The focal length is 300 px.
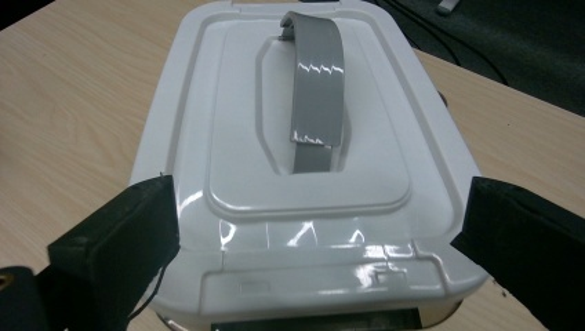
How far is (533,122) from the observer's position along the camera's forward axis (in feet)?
1.18

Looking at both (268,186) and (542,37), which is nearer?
(268,186)

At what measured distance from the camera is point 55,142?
0.33m

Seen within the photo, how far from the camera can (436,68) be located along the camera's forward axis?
402mm

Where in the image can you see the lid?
(297, 171)

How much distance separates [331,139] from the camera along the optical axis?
177 mm

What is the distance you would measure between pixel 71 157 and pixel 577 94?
164.8 centimetres

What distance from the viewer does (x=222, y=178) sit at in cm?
17.1

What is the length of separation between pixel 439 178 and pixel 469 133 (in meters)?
0.21

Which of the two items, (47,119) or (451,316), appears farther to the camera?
(47,119)

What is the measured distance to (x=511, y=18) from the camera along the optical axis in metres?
1.41

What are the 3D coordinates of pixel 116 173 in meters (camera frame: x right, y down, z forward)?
(-0.186, 0.008, 0.317)

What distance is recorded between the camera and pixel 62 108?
358 millimetres

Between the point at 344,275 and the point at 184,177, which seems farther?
the point at 184,177

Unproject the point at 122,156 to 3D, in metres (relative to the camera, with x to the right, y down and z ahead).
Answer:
(-0.186, -0.010, 0.327)

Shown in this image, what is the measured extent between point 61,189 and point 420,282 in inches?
13.49

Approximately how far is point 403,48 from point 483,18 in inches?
61.18

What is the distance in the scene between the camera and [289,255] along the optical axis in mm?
152
